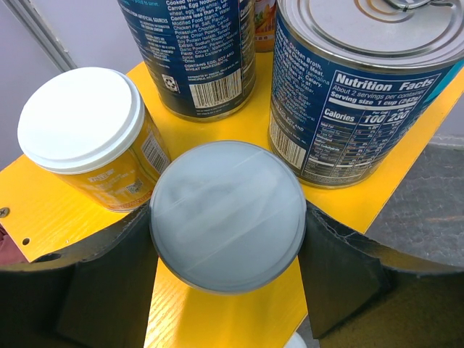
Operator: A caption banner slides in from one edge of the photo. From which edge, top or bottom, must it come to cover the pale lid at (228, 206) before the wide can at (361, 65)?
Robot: Bottom.
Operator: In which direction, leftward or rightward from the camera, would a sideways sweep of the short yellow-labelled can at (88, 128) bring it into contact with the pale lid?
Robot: Rightward.
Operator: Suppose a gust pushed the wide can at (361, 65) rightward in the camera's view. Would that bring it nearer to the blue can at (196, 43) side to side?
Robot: No.
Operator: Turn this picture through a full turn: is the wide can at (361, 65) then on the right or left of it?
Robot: Right.
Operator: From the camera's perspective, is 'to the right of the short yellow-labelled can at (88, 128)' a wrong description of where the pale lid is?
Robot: No.
